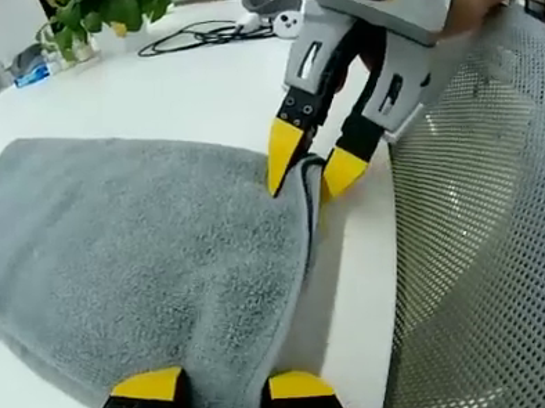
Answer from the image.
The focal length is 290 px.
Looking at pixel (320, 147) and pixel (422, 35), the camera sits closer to pixel (422, 35).
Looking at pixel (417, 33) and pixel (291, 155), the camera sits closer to pixel (417, 33).
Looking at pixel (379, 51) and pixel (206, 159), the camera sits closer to pixel (379, 51).
